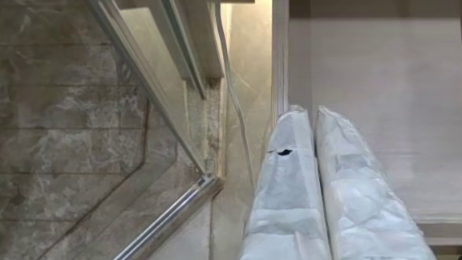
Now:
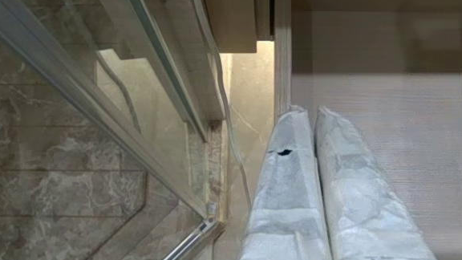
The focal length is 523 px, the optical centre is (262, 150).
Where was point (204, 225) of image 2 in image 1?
[203, 181]
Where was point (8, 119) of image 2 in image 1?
[7, 79]
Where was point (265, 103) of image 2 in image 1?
[263, 65]
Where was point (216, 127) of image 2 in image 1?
[214, 85]
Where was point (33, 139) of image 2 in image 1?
[32, 98]
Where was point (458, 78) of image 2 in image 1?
[455, 22]
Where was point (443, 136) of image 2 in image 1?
[441, 79]
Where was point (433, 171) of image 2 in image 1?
[430, 113]
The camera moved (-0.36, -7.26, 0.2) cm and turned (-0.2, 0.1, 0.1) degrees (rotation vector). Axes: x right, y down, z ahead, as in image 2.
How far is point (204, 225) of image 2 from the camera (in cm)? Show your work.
In image 1: (203, 181)
Lens distortion: small
Corrected for the turn = (203, 181) rotated by (0.2, -0.1, -0.1) degrees = (202, 179)
Parallax in y = 179 − 225 = -46 px
Pixels from centre = 179 − 150 = 29 px
Depth = (focal length × move down − pixels from centre × move ahead) / parallax = (523 × (-7.26) − 29 × 0.2) / (-46) = (-3796.98 − 5.8) / (-46) = -3802.78 / (-46) = 82.7 cm
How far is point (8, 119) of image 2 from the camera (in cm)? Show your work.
In image 1: (7, 79)
Lens distortion: small
Corrected for the turn = (7, 79) rotated by (0.2, -0.1, -0.1) degrees = (6, 78)
Parallax in y = 78 − 119 = -41 px
Pixels from centre = 78 − 150 = -72 px
Depth = (focal length × move down − pixels from centre × move ahead) / parallax = (523 × (-7.26) − (-72) × 0.2) / (-41) = (-3796.98 − (-14.4)) / (-41) = -3782.58 / (-41) = 92.3 cm
